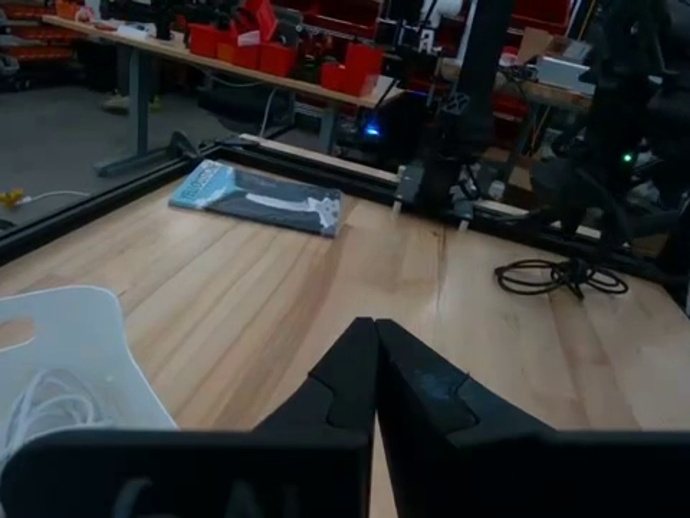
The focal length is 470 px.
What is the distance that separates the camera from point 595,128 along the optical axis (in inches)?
19.54

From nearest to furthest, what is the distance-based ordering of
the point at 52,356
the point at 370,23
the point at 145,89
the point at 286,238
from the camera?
the point at 52,356
the point at 286,238
the point at 145,89
the point at 370,23

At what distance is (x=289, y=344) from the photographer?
1.307ft

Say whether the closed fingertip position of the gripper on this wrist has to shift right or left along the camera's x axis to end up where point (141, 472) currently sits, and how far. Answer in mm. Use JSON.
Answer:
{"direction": "left", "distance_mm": 23}

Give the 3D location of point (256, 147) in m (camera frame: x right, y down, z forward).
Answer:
(-0.161, -0.202, 0.844)

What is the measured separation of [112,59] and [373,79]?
3000 millimetres

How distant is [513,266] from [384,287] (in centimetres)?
22.0

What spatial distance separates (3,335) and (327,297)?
0.897ft

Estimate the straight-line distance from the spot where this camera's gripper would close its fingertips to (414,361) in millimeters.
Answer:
29

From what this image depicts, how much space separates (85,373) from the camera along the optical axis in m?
0.293

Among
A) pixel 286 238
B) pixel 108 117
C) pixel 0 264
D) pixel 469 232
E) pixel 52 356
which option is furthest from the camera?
pixel 108 117

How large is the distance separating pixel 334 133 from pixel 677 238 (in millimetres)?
2294

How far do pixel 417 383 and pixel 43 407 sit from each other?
29.5cm

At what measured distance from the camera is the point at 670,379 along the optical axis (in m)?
0.475

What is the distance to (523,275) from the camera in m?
0.624

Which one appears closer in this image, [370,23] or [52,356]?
[52,356]

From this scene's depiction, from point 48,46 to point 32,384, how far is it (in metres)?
4.941

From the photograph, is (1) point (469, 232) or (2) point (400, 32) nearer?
(1) point (469, 232)

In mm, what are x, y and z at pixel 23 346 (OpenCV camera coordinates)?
(-188, 51, 266)

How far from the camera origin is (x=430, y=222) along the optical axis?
73.2 cm

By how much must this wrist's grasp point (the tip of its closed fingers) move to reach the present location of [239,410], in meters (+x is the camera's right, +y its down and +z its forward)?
(-0.082, 0.086, 0.213)

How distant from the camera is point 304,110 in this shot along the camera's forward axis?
346.2 centimetres

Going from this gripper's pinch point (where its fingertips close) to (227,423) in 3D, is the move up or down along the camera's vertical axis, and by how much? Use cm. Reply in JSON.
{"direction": "down", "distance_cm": 9.1}

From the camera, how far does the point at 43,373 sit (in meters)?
0.280

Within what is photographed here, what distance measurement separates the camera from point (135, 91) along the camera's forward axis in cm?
302.8

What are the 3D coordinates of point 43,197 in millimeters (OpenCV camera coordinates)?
(-1578, -320, 2396)

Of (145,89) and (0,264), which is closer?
(0,264)
